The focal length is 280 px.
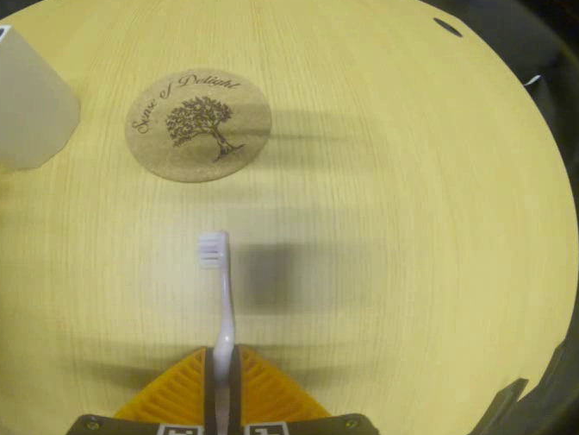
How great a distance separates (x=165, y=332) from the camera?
13.2 cm

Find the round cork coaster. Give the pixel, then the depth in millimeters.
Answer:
[197, 124], 161 millimeters

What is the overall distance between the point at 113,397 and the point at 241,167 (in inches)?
7.10

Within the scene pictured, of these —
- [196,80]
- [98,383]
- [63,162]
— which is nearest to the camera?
[98,383]

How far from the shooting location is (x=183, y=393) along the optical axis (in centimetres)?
8.4

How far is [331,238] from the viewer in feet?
0.544

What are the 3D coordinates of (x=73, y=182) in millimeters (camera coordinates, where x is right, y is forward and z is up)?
(-129, 138, 30)

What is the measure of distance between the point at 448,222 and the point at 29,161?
300mm

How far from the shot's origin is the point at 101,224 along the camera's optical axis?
5.39 inches

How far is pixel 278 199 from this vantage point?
16.4 cm

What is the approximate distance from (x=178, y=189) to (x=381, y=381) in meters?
0.191

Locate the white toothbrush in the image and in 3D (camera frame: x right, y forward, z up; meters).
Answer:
(224,354), at (-0.031, 0.130, -0.080)

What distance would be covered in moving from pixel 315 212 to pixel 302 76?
0.395 ft

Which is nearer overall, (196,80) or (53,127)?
(53,127)

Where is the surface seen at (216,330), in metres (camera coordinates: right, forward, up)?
(-0.037, 0.139, -0.069)

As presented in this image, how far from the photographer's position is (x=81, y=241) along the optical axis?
132 mm

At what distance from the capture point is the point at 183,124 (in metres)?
0.159

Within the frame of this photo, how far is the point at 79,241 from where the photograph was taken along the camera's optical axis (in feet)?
0.431

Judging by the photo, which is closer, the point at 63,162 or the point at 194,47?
the point at 63,162
